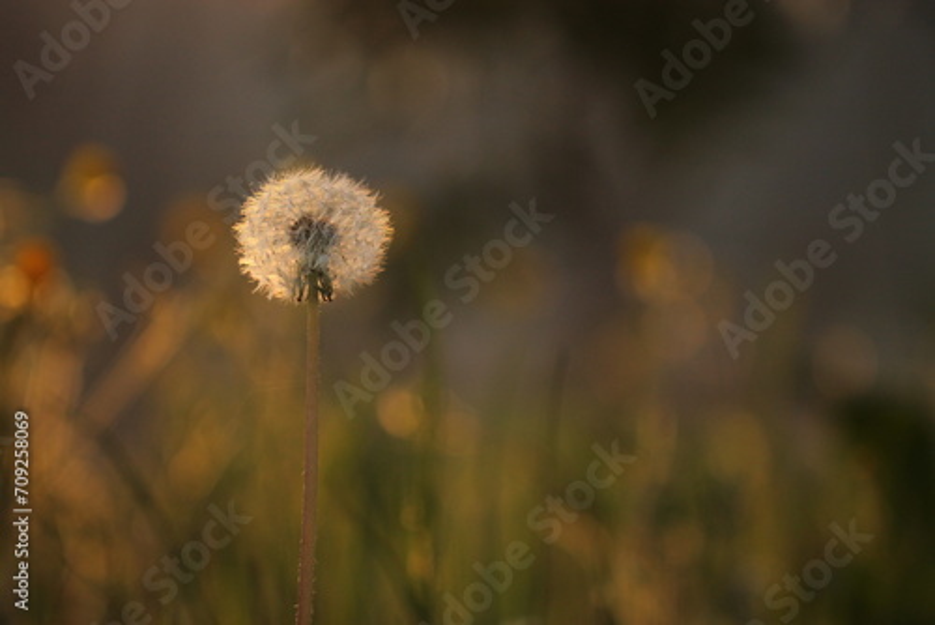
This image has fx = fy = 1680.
The range from the camera to the white dandelion puff at x=311, y=236 is 48.6 centimetres.
The span of the white dandelion puff at x=311, y=236 from edge to edge is 4.5 centimetres.
